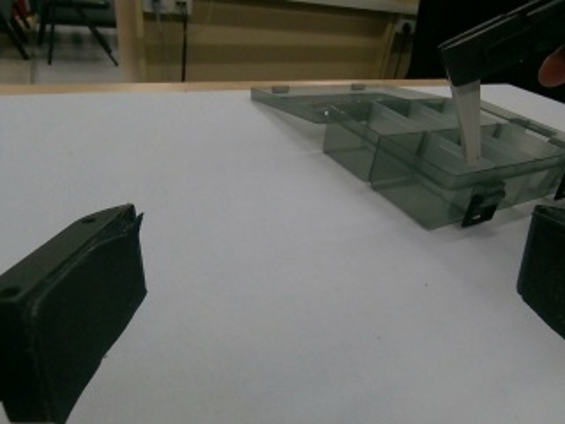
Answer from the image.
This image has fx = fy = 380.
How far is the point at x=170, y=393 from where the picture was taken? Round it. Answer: around 5 in
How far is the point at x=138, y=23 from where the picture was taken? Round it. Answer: around 55 in
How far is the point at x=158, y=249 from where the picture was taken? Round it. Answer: around 8 in
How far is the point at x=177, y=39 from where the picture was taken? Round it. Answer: around 57 in
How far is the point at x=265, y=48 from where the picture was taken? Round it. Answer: around 68 in
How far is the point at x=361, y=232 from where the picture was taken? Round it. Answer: around 9 in
